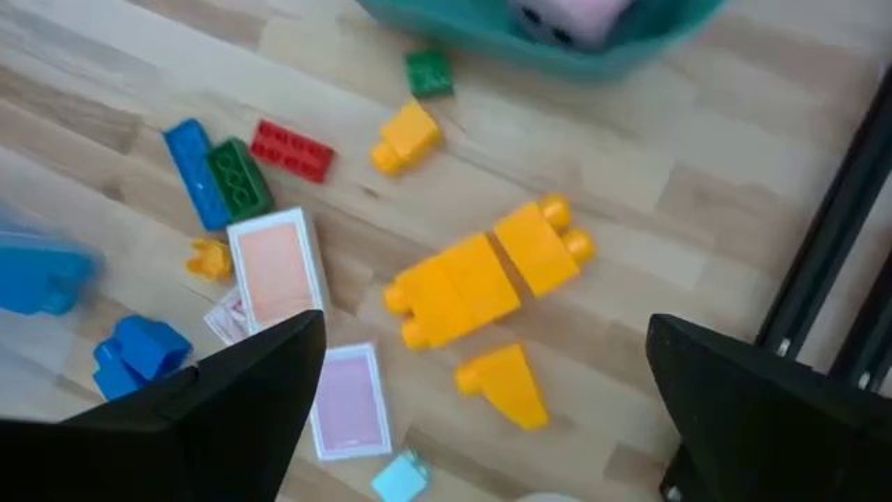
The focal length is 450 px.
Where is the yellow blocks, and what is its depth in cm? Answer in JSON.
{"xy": [481, 286], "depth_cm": 34.3}
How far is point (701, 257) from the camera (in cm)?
34.7
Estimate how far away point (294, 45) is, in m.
0.395
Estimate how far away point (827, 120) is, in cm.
33.3
